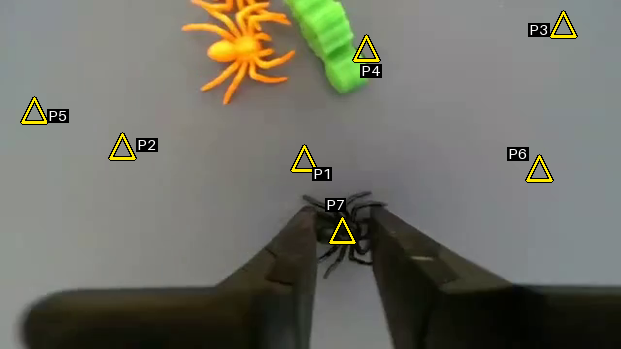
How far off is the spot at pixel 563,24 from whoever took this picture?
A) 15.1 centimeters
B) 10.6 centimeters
B

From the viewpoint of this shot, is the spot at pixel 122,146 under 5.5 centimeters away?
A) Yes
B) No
B

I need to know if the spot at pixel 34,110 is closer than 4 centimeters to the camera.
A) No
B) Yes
A

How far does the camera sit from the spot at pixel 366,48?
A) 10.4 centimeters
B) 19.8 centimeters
A

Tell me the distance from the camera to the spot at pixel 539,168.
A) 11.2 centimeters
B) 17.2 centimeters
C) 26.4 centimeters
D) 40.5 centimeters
A

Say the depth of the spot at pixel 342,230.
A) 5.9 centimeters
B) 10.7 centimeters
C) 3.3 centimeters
B

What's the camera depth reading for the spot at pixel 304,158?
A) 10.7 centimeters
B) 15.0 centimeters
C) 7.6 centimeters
A

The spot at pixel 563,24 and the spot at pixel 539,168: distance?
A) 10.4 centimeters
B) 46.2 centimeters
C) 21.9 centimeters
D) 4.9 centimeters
D

